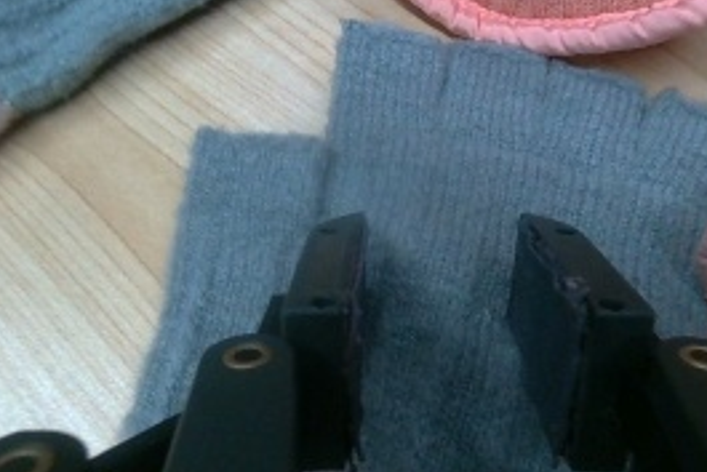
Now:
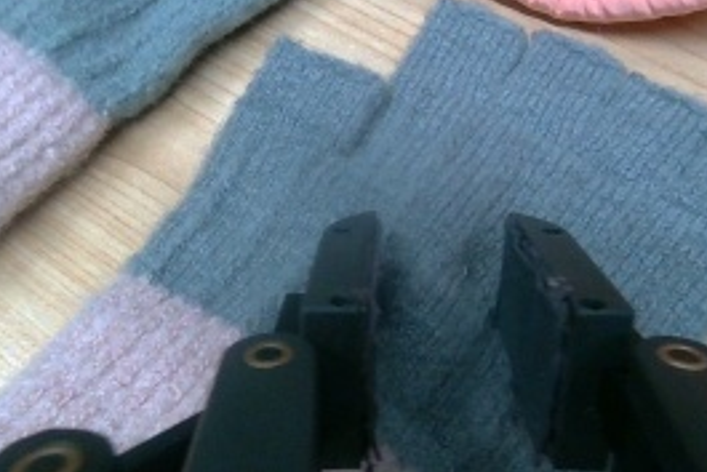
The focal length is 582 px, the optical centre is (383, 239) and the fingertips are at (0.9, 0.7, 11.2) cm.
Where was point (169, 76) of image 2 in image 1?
[77, 71]
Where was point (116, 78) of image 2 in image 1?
[23, 70]
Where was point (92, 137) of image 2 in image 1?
out of view
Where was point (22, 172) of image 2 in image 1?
out of view
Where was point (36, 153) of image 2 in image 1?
out of view
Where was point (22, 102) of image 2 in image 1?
out of view
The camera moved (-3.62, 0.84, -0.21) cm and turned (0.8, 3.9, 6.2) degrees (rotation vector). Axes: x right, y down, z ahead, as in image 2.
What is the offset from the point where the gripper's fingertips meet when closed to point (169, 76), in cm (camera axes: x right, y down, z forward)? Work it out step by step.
Same point in image 1: (77, 71)
Lens distortion: small
Corrected for the turn = (77, 71) rotated by (-0.8, -3.9, -6.2) degrees = (9, 111)
Shift in x = 9 - 169 = -160 px
Pixels from centre = 9 - 383 = -374 px
Depth = (focal length · move right - pixels from centre · move ahead) / shift = (582 · (-3.62) - (-374) · (-0.21)) / (-160) = (-2106.84 - 78.54) / (-160) = -2185.38 / (-160) = 13.7 cm
Right of the camera = (x - centre x) · depth / focal length = (169 - 383) · 13.7 / 582 = -5.0 cm
Down from the camera = (y - centre y) · depth / focal length = (76 - 239) · 13.7 / 582 = -3.8 cm
Offset = (right, down, depth) - fingertips = (-5.0, -3.8, 13.7) - (0.9, 0.7, 11.2) = (-5.9, -4.5, 2.5) cm
Between the fingers? no
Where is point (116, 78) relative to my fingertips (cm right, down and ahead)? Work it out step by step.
Same point in image 1: (23, 70)
Lens distortion: small
Corrected for the turn = (23, 70) rotated by (-0.8, -3.9, -6.2) degrees = (-50, 115)
Shift in x = -50 - 116 = -166 px
Pixels from centre = -50 - 383 = -433 px
Depth = (focal length · move right - pixels from centre · move ahead) / shift = (582 · (-3.62) - (-433) · (-0.21)) / (-166) = (-2106.84 - 90.93) / (-166) = -2197.77 / (-166) = 13.2 cm
Right of the camera = (x - centre x) · depth / focal length = (116 - 383) · 13.2 / 582 = -6.1 cm
Down from the camera = (y - centre y) · depth / focal length = (78 - 239) · 13.2 / 582 = -3.7 cm
Offset = (right, down, depth) - fingertips = (-6.1, -3.7, 13.2) - (0.9, 0.7, 11.2) = (-7.0, -4.4, 2.0) cm
Between the fingers? no
